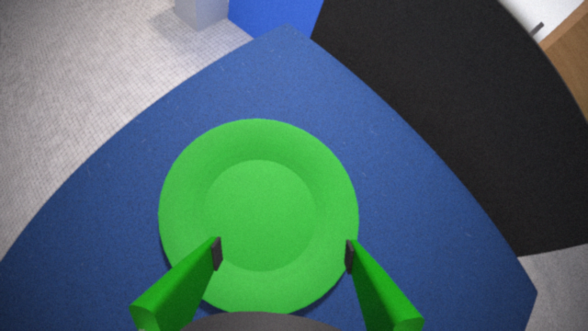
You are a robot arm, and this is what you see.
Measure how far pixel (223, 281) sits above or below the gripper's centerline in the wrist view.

8 cm down

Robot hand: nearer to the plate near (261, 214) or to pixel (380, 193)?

the plate

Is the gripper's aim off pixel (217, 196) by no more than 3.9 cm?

no

